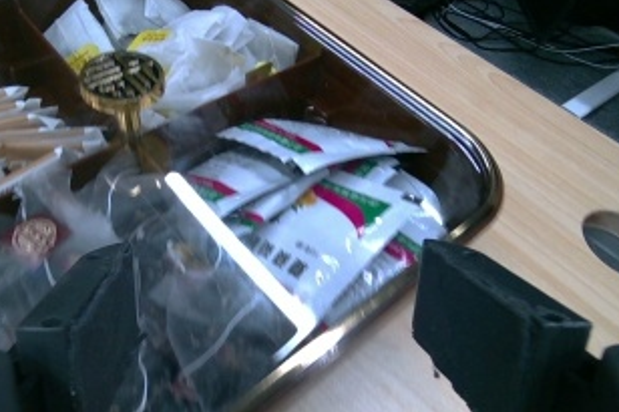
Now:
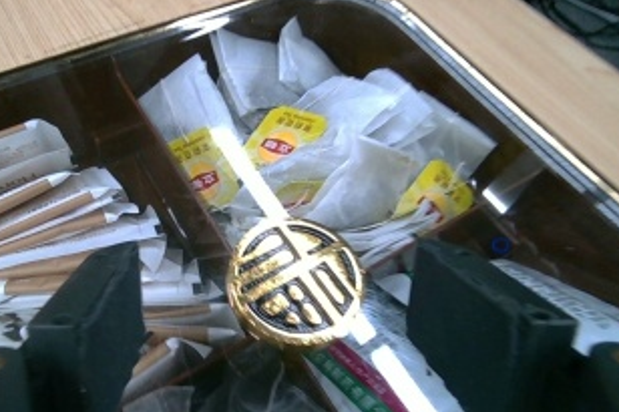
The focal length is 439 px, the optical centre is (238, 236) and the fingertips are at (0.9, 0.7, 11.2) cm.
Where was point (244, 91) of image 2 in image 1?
[117, 21]
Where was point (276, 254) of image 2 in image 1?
[111, 69]
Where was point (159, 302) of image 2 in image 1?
[47, 132]
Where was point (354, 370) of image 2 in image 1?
[201, 182]
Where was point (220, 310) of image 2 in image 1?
[91, 132]
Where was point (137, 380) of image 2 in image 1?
[33, 170]
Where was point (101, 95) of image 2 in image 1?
[10, 29]
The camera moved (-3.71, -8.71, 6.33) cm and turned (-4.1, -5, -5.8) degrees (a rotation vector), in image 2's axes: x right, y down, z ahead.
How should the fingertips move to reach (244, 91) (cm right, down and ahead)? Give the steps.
In image 1: (117, 21)
Lens distortion: small
With the camera's turn undone = (117, 21) rotated by (4.1, 5, 5.8) degrees = (178, -25)
Shift in y = -25 - 91 = -116 px
Pixels from centre = -25 - 236 = -261 px
Depth = (focal length * move down - pixels from centre * move ahead) / shift = (439 * (-8.71) - (-261) * 6.33) / (-116) = (-3823.69 - (-1652.13)) / (-116) = -2171.56 / (-116) = 18.7 cm
Right of the camera = (x - centre x) * depth / focal length = (244 - 238) * 18.7 / 439 = 0.3 cm
Down from the camera = (y - centre y) * depth / focal length = (91 - 236) * 18.7 / 439 = -6.2 cm
Offset = (right, down, depth) - fingertips = (0.3, -6.2, 18.7) - (0.9, 0.7, 11.2) = (-0.6, -6.9, 7.5) cm
Between the fingers? no
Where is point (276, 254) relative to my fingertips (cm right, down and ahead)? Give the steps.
In image 1: (111, 69)
Lens distortion: small
With the camera's turn undone = (111, 69) rotated by (4.1, 5, 5.8) degrees = (167, 25)
Shift in y = 25 - 254 = -229 px
Pixels from centre = 25 - 236 = -211 px
Depth = (focal length * move down - pixels from centre * move ahead) / shift = (439 * (-8.71) - (-211) * 6.33) / (-229) = (-3823.69 - (-1335.63)) / (-229) = -2488.06 / (-229) = 10.9 cm
Right of the camera = (x - centre x) * depth / focal length = (276 - 238) * 10.9 / 439 = 0.9 cm
Down from the camera = (y - centre y) * depth / focal length = (254 - 236) * 10.9 / 439 = 0.4 cm
Offset = (right, down, depth) - fingertips = (0.9, 0.4, 10.9) - (0.9, 0.7, 11.2) = (0.0, -0.3, -0.3) cm
Between the fingers? yes
